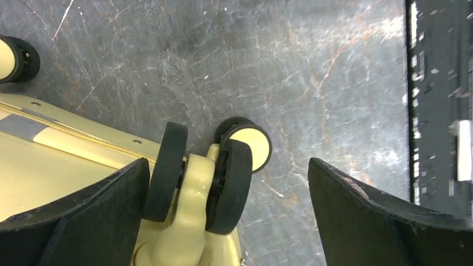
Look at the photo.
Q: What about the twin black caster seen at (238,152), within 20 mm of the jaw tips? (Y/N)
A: Y
